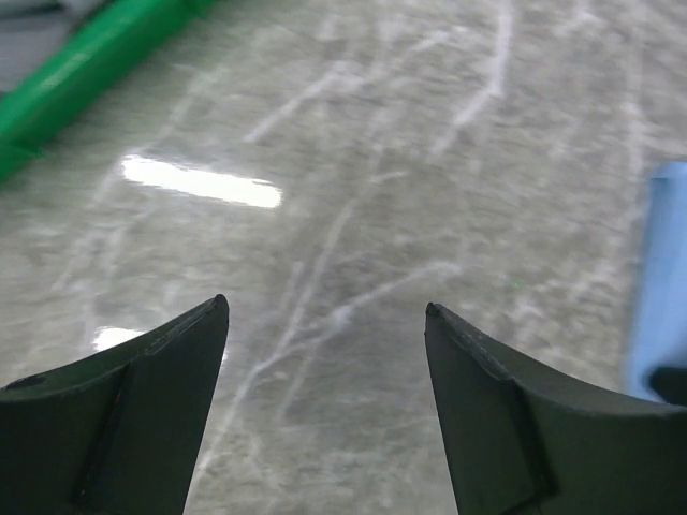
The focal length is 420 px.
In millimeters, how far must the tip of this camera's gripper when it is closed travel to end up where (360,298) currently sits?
139

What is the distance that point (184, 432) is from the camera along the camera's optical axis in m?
0.111

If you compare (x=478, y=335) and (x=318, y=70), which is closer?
(x=478, y=335)

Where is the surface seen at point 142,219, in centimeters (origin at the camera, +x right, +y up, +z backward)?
(-12.5, 2.6, -26.1)

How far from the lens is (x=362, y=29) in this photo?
0.276 metres

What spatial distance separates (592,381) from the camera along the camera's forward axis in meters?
0.320

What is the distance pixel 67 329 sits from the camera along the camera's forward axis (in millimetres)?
258

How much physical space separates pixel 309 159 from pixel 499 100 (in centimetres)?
14.2

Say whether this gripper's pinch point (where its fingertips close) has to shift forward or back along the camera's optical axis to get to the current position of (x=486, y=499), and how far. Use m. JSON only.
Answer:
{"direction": "back", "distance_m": 0.062}

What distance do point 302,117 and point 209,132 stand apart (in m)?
0.060

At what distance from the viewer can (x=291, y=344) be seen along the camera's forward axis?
281 millimetres

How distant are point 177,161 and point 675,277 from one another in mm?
374

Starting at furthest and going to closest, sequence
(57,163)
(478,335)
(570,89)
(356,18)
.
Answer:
1. (570,89)
2. (356,18)
3. (57,163)
4. (478,335)

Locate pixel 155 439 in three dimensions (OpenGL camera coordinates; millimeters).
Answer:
(-42, -40, -94)

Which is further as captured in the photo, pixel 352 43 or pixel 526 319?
pixel 526 319

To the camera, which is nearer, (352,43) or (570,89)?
(352,43)

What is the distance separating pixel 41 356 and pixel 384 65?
0.942 feet

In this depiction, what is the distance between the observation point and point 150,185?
10.27 inches

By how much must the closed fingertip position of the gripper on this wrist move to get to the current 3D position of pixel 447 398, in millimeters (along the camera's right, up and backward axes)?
(36, -22, 29)

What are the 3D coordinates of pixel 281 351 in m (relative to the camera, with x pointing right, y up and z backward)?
(-0.040, -0.061, -0.280)

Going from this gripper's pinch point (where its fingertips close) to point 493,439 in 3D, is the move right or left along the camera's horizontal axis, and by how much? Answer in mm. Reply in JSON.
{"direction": "right", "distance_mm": 36}

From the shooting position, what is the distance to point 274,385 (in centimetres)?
28.1

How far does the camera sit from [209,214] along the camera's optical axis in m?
0.268

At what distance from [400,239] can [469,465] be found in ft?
0.659

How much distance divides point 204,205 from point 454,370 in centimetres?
20.5

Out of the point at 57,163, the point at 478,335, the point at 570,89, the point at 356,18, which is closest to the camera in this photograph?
the point at 478,335

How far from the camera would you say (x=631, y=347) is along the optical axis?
323 millimetres
